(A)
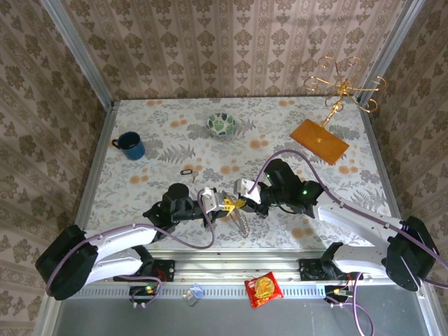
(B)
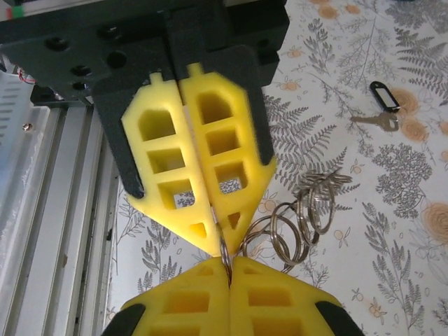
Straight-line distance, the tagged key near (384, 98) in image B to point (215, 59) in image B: 302 mm.
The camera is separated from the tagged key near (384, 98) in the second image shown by 318 mm.
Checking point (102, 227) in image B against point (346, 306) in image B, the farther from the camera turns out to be point (102, 227) in image B.
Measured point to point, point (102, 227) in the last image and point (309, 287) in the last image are 238 mm apart.
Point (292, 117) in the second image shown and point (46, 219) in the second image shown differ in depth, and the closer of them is point (46, 219) in the second image shown.
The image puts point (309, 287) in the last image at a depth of 70 mm.
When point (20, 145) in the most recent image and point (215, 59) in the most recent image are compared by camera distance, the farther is point (20, 145) in the most recent image.
